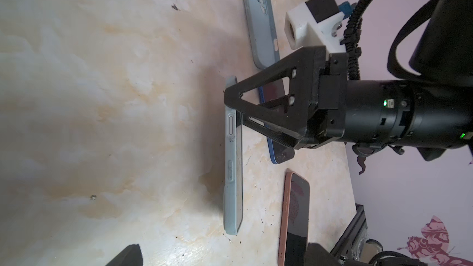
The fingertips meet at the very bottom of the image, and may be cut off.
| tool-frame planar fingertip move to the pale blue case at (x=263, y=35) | 0.077m to the right, 0.111m up. |
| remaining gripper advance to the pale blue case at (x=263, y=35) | 0.332m. |
